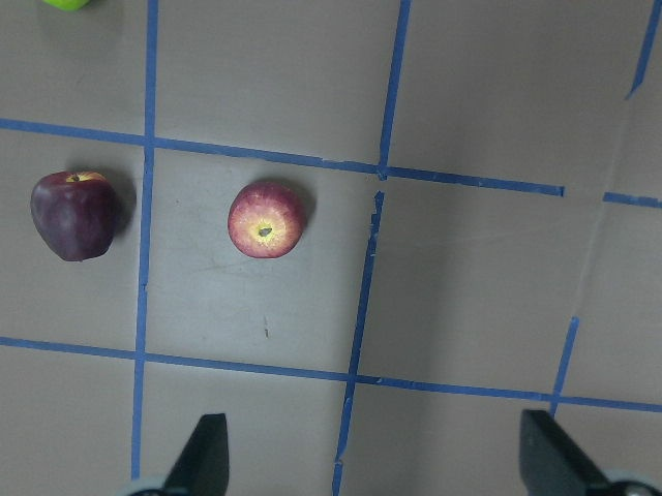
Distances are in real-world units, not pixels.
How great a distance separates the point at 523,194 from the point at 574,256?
0.300 ft

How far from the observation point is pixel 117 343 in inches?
21.15

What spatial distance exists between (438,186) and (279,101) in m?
0.184

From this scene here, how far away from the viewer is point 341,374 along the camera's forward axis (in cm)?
55.0

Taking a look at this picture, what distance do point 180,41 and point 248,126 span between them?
0.334 feet

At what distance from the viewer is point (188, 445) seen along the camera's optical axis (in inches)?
4.94

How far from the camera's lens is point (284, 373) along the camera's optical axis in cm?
54.9

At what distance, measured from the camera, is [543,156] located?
1.631ft

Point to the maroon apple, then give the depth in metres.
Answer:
[72,213], 0.438 metres

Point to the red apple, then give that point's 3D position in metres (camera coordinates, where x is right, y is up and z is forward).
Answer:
[268, 217], at (-0.060, 0.030, 0.442)

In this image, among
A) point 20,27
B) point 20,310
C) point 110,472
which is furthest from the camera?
point 110,472

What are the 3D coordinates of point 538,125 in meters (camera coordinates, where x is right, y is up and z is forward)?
(0.209, 0.127, 0.490)

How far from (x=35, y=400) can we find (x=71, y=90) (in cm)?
35.1

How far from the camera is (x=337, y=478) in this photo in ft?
1.910

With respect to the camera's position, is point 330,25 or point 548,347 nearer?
point 330,25

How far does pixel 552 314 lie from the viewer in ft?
1.763

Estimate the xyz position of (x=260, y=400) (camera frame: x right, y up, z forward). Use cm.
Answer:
(-8.5, -17.5, 55.6)

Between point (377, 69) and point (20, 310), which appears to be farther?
point (20, 310)

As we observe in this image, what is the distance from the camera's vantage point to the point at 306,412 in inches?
22.07
